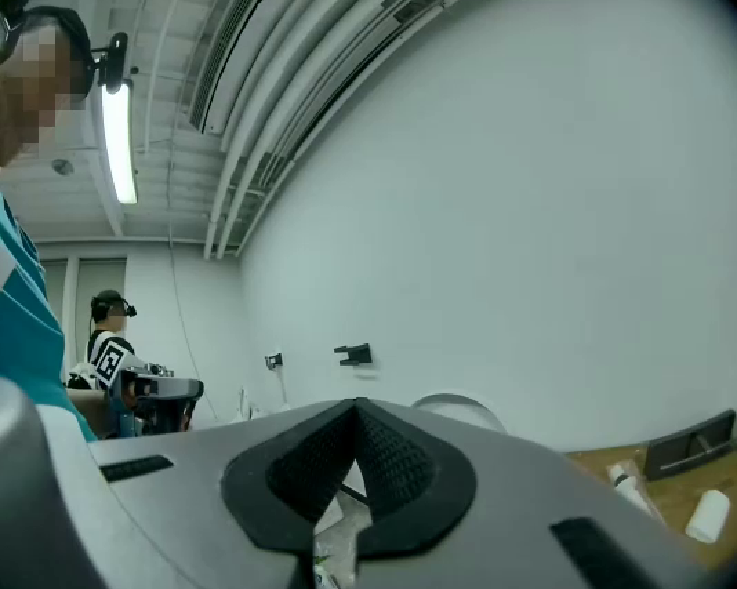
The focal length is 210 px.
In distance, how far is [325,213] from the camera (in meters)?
1.226

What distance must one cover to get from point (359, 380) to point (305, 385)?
627 millimetres

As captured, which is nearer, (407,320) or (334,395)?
(407,320)

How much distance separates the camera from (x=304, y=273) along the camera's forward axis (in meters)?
1.397

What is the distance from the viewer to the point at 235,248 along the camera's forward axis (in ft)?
8.320

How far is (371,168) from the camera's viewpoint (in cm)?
96.2

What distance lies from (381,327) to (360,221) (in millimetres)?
534

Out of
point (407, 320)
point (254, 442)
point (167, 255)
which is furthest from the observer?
point (167, 255)

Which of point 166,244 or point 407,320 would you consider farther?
point 166,244

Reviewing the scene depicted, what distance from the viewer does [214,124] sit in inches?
39.97

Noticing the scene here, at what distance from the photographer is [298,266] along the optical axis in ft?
4.765

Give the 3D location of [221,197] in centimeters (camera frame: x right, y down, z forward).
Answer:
(-131.5, -88.4, 153.9)

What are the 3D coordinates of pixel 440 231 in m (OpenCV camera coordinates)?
(0.269, -0.234, 0.740)

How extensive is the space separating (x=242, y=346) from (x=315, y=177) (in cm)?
219.3

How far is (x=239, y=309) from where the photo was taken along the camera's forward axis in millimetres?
2458

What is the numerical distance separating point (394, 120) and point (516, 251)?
839 mm

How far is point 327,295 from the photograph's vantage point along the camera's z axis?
47.99 inches

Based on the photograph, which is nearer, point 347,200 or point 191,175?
point 347,200

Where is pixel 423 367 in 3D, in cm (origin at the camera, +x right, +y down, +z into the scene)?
(21.9, 29.1, 79.9)

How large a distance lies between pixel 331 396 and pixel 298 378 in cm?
43.3

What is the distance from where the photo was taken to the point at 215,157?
1.476m

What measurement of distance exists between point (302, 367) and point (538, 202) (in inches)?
63.20

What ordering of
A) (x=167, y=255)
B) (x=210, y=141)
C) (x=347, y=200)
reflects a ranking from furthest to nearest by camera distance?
(x=167, y=255), (x=210, y=141), (x=347, y=200)
